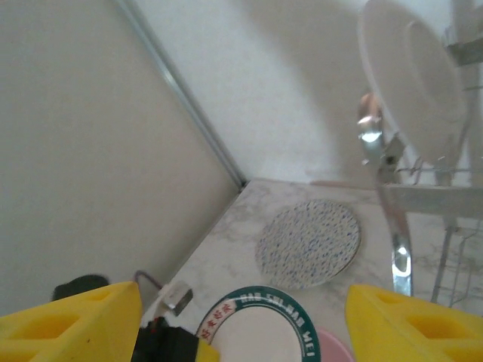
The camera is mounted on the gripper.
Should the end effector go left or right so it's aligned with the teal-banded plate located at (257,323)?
right
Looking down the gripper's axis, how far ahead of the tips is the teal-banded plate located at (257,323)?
about 0.227 m
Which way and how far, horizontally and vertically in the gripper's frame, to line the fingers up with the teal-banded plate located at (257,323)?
right: 0.020 m / down: 0.281 m
